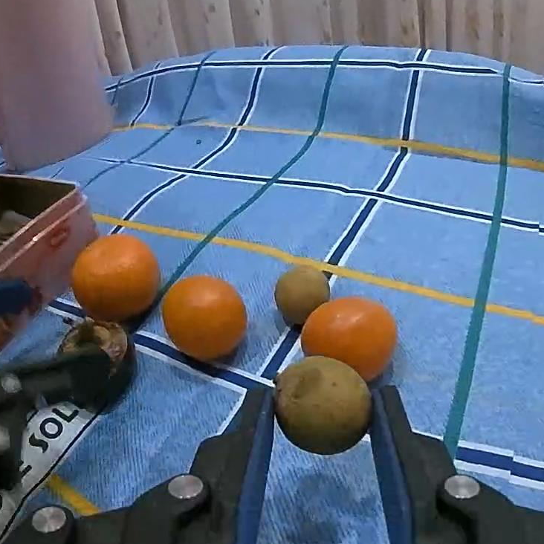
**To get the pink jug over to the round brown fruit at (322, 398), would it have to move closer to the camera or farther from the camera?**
Closer

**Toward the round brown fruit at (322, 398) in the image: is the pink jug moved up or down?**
Down

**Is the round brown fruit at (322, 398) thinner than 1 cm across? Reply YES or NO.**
NO

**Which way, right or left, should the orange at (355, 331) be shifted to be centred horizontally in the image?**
Left

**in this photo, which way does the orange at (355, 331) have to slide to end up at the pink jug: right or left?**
Left

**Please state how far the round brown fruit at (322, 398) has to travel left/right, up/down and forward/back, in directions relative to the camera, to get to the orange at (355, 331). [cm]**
Right: 1.3 cm; up: 1.1 cm; forward: 5.5 cm

